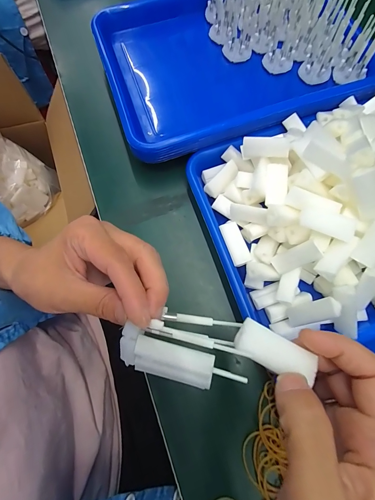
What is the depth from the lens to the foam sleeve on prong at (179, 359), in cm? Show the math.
Edges: (134, 351), (212, 373)
Real span across the line of sight ≈ 4.7 cm
Apparent span = √((212 - 134)² + (373 - 351)²) = 81 px
Focal length ≈ 280 px
Depth = focal length × real span / apparent span = 280 × 4.7 / 81 = 16.2 cm
